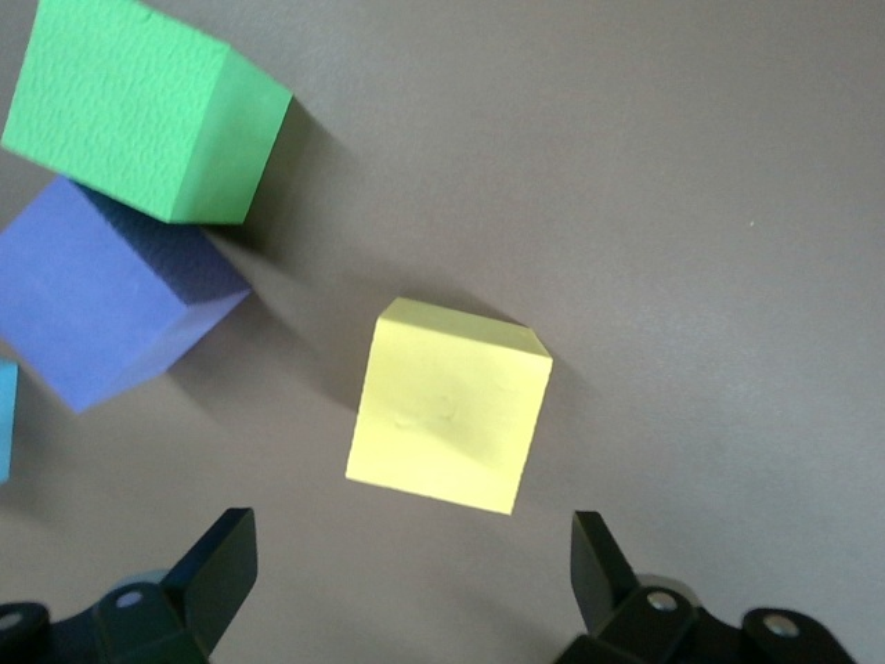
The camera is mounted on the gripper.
Prompt: If I put my fingers on the right side of the blue block at (x=4, y=415), from the camera's view, are they between the blue block at (x=4, y=415) and the loose yellow block at (x=445, y=406)?
Response: Yes

Prompt: Relative to the blue block at (x=4, y=415), does the gripper go toward or away from it when sliding slightly right in the camera's view?
Response: Away from

